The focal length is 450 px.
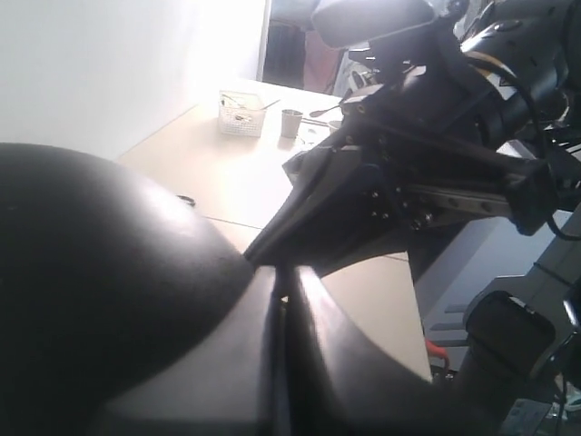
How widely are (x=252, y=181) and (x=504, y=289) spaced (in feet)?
1.826

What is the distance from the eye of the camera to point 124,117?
0.964m

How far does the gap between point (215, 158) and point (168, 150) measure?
11.7 centimetres

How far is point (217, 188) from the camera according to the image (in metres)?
0.932

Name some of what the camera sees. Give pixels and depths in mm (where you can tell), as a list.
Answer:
- cup (290, 122): 1254 mm
- small wire basket (240, 114)

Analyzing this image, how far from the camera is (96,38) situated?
0.799 m

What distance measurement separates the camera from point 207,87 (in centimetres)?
145.4

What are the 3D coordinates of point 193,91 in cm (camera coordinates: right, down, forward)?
(-28.1, -31.8, 133.7)

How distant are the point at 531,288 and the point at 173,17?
0.948m

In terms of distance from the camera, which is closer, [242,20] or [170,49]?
[170,49]

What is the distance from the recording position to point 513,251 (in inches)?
57.89

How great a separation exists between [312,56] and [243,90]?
1444 mm

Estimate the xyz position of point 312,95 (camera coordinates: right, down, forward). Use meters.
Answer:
(0.095, -0.397, 1.739)

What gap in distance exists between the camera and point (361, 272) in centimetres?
72.4

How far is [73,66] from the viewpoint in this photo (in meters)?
0.751

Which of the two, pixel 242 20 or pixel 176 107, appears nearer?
pixel 176 107

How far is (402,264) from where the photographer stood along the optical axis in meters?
0.759

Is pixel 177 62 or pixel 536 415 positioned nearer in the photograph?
pixel 536 415
